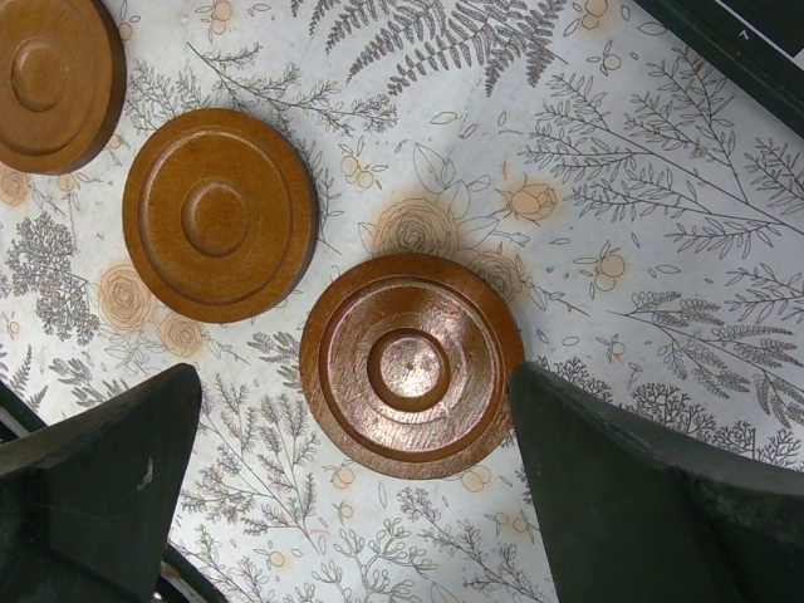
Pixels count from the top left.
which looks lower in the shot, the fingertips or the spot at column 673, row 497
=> The spot at column 673, row 497.
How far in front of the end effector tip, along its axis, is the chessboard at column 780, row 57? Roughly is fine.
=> 11 centimetres.
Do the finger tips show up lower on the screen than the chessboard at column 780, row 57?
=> Yes.
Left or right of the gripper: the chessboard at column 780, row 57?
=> Right.
